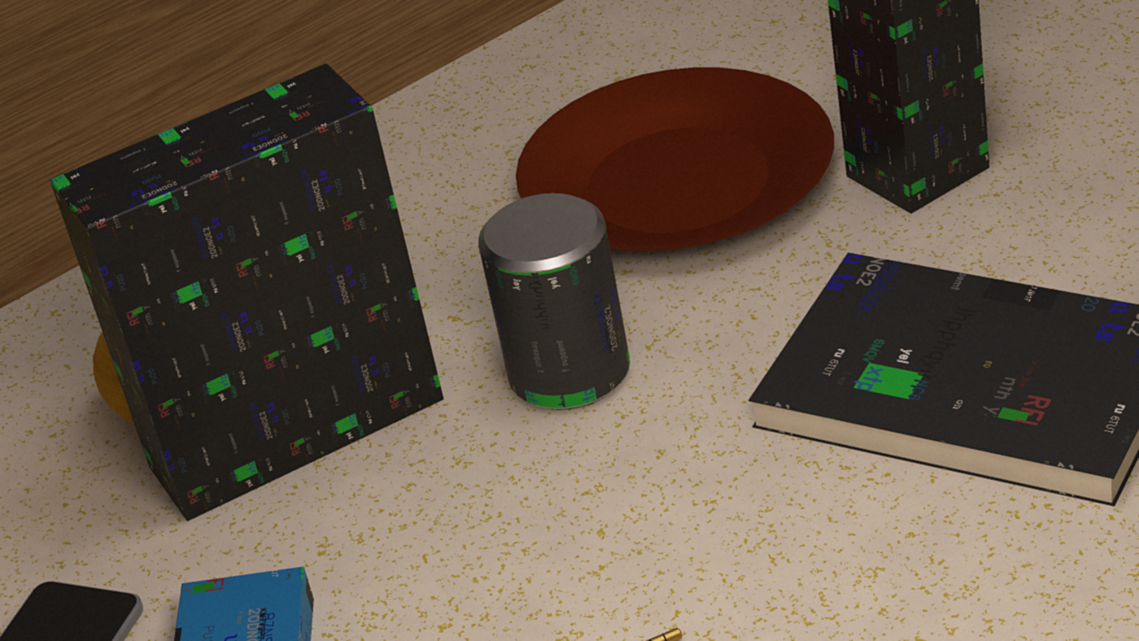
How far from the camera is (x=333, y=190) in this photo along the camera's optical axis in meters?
1.358

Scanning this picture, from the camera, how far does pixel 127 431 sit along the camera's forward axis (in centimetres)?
149.6

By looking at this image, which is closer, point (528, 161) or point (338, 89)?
point (338, 89)

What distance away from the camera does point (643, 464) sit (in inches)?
54.98

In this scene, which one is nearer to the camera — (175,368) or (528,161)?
(175,368)

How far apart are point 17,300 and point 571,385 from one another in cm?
42.0

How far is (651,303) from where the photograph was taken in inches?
59.62

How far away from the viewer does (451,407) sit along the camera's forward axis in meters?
1.464

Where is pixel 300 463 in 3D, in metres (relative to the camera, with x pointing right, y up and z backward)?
(-0.158, -0.084, -1.439)

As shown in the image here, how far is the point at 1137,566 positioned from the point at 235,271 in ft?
1.673

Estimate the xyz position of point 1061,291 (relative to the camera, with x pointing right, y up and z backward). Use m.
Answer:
(0.287, 0.017, -1.427)

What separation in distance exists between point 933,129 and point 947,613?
1.225ft

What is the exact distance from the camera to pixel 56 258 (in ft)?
10.866

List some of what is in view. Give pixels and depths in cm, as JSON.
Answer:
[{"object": "can", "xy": [555, 300], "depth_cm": 139.2}]

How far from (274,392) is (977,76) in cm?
48.0

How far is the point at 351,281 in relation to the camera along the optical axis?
139.4 cm

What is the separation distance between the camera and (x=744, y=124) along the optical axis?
64.66 inches

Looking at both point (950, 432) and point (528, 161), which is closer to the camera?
point (950, 432)
